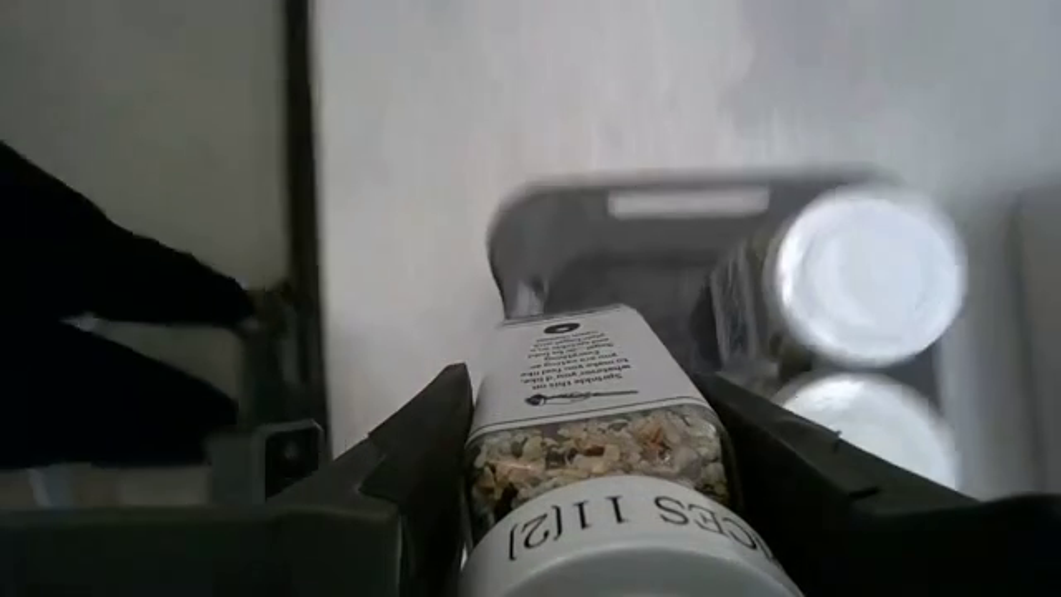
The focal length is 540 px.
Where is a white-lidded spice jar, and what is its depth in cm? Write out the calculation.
Pixel: (591, 405)
Endpoints: (469, 434), (702, 399)
Size in pixels = sqrt((702 - 469)^2 + (434 - 399)^2) = 236 px
Physical size ≈ 3.8 cm
Depth = focal length * physical size / size in pixels = 540 * 3.8 / 236 = 8.7 cm
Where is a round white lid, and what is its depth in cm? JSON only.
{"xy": [882, 417], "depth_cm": 13.4}
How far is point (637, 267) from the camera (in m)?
0.26
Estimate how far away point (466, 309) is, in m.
0.28
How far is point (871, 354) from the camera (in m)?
0.14
